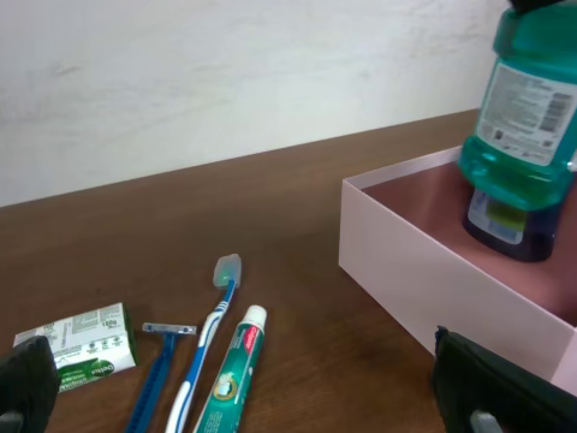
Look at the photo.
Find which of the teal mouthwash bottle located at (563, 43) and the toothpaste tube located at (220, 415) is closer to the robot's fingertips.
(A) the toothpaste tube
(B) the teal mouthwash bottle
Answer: A
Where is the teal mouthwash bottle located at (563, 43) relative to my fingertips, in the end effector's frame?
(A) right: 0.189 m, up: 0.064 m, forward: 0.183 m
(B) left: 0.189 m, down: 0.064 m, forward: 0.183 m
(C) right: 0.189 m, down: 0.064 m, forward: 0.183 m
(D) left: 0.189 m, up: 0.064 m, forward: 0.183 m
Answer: A
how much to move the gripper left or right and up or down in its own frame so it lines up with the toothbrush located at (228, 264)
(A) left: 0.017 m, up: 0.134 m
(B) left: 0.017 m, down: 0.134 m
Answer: B
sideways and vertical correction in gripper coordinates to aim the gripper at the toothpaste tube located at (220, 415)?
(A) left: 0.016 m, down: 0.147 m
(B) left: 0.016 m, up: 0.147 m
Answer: A
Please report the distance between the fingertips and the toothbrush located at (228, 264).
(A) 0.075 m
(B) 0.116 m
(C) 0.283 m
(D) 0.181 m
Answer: C
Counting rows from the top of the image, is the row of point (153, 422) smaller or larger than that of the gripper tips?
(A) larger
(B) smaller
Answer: A
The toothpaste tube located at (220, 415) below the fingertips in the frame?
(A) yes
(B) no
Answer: A
